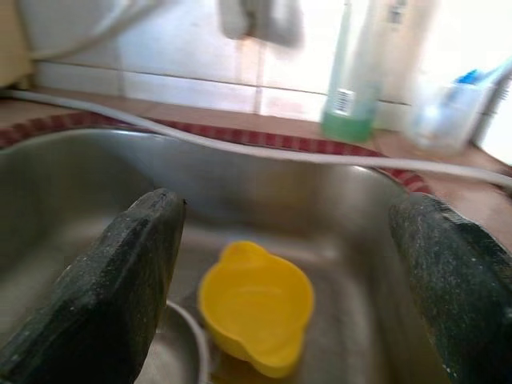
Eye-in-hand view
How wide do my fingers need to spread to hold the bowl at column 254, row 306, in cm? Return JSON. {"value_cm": 10.7}
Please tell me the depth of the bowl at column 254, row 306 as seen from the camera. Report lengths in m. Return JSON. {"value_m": 0.326}
